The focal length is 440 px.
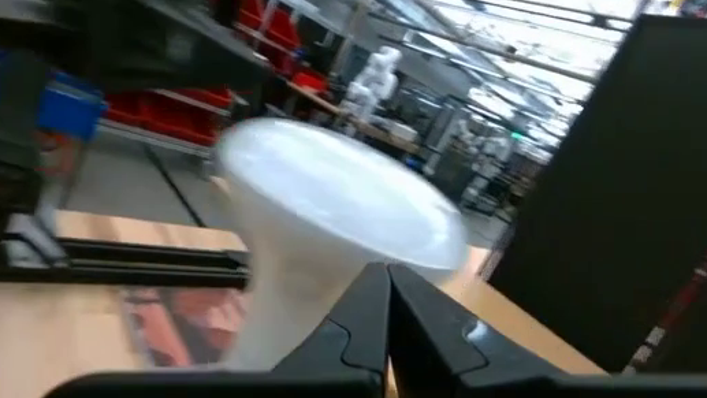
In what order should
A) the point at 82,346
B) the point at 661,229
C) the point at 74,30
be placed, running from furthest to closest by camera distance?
the point at 661,229 > the point at 82,346 > the point at 74,30

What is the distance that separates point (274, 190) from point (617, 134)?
1.240 m

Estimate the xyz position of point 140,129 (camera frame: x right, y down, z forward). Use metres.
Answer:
(-1.455, -0.475, 2.968)

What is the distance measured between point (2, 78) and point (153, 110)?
110.74 inches

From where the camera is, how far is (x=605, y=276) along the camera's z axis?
1106 mm

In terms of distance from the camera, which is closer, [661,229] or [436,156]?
[661,229]

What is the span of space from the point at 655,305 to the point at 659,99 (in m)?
0.496

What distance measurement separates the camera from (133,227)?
0.671 m

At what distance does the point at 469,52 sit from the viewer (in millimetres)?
5345

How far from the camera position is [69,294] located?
19.03 inches

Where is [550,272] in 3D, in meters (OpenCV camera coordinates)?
(0.526, 0.198, 1.192)

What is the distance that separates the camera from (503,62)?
5.254m

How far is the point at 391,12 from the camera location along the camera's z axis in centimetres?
528.0

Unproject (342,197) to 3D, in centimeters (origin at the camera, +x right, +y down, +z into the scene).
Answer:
(-0.4, 0.0, 13.7)

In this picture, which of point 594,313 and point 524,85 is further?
point 524,85

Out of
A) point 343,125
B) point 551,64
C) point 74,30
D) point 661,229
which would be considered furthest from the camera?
point 551,64

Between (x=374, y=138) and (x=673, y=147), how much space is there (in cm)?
259.2

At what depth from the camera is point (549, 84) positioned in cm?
507.6

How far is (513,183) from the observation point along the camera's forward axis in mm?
5265

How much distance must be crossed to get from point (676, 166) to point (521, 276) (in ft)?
1.496

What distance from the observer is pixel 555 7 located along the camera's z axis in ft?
14.065

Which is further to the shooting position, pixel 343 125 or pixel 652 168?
pixel 343 125

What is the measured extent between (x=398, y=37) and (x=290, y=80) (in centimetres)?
214.9
